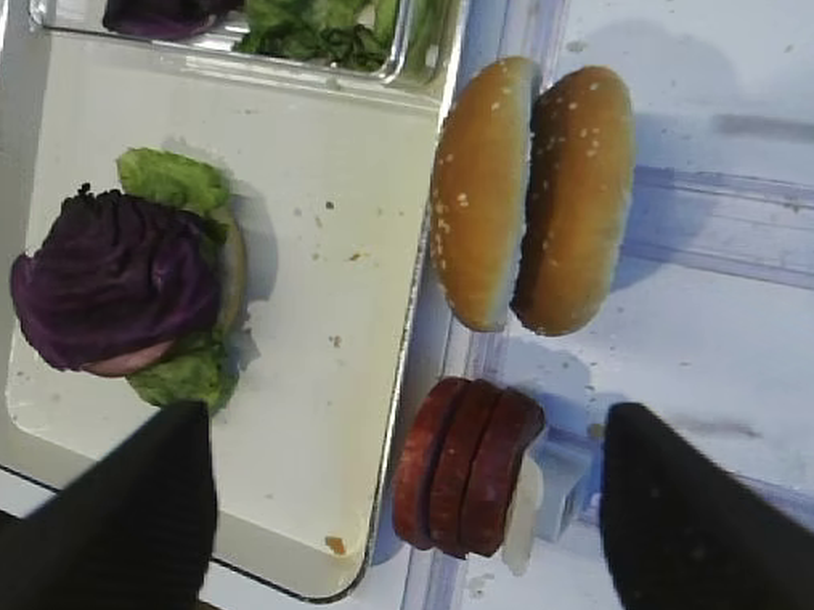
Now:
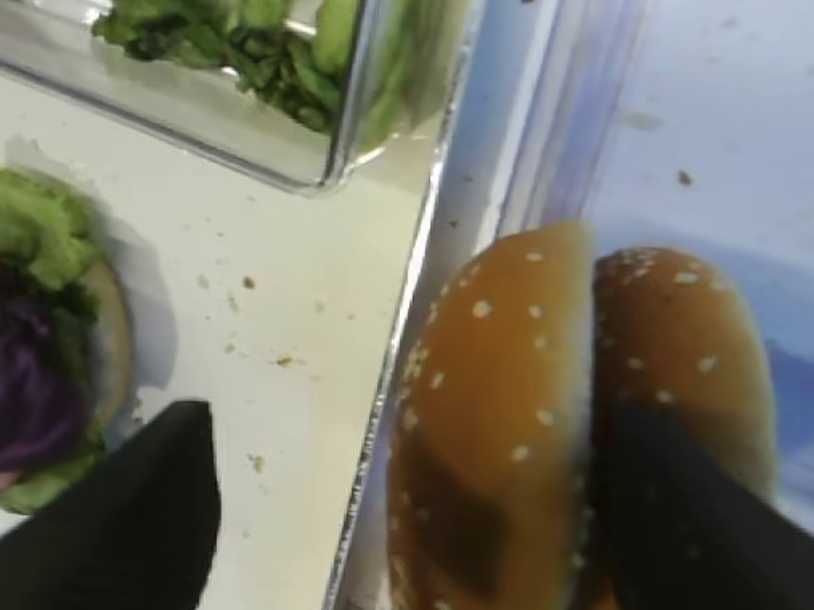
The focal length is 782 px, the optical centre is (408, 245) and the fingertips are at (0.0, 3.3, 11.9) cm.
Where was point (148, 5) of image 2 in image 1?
[273, 17]
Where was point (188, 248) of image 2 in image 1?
[287, 189]
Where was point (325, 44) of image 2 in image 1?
[381, 23]
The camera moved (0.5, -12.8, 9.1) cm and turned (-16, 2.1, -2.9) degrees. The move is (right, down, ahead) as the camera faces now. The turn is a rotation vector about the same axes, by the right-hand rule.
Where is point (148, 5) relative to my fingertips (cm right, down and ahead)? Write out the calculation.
Same point in image 1: (273, 17)
Lens distortion: small
Corrected for the turn = (273, 17) rotated by (16, -2.1, 2.9) degrees = (242, -260)
Shift in y = -260 − 5 = -265 px
Pixels from centre = -260 − 245 = -505 px
Depth = (focal length × move down − pixels from centre × move ahead) ÷ shift = (782 × (-12.8) − (-505) × 9.1) ÷ (-265) = (-10009.6 − (-4595.5)) ÷ (-265) = -5414.1 ÷ (-265) = 20.4 cm
Right of the camera = (x − centre x) × depth ÷ focal length = (148 − 408) × 20.4 ÷ 782 = -6.8 cm
Down from the camera = (y − centre y) × depth ÷ focal length = (5 − 245) × 20.4 ÷ 782 = -6.3 cm
Offset = (right, down, depth) − fingertips = (-6.8, -6.3, 20.4) − (0.0, 3.3, 11.9) = (-6.8, -9.6, 8.5) cm
Would the fingertips close on that exact spot? no
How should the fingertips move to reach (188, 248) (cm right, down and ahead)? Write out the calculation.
Same point in image 1: (287, 189)
Lens distortion: small
Corrected for the turn = (287, 189) rotated by (16, -2.1, 2.9) degrees = (258, -50)
Shift in y = -50 − 248 = -298 px
Pixels from centre = -50 − 245 = -295 px
Depth = (focal length × move down − pixels from centre × move ahead) ÷ shift = (782 × (-12.8) − (-295) × 9.1) ÷ (-298) = (-10009.6 − (-2684.5)) ÷ (-298) = -7325.1 ÷ (-298) = 24.6 cm
Right of the camera = (x − centre x) × depth ÷ focal length = (188 − 408) × 24.6 ÷ 782 = -6.9 cm
Down from the camera = (y − centre y) × depth ÷ focal length = (248 − 245) × 24.6 ÷ 782 = 0.1 cm
Offset = (right, down, depth) − fingertips = (-6.9, 0.1, 24.6) − (0.0, 3.3, 11.9) = (-6.9, -3.2, 12.7) cm
Would the fingertips close on that exact spot? no
